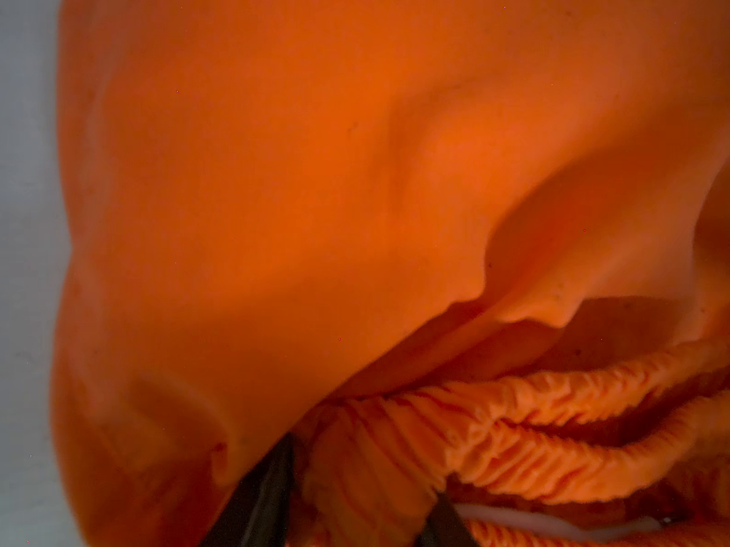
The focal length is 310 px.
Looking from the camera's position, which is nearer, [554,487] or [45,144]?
[45,144]

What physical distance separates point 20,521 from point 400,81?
5.51 inches

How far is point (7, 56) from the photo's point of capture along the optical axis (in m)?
0.06

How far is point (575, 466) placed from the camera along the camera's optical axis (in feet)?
0.29

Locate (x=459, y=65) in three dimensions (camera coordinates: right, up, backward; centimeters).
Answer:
(2.3, 4.8, -7.7)

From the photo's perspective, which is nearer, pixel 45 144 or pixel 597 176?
pixel 45 144

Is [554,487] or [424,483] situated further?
[554,487]

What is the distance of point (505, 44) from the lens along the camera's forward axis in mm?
80

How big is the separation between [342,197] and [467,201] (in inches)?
1.24

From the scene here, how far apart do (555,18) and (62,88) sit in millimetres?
124

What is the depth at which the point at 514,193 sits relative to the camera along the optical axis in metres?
0.08

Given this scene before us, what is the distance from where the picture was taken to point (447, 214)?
0.08m

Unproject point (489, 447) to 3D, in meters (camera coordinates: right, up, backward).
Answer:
(0.030, -0.040, -0.079)

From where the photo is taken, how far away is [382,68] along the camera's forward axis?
7.3 cm

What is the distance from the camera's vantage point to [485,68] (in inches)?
3.10

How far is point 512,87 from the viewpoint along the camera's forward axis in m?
0.08

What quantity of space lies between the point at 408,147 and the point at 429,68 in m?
0.02
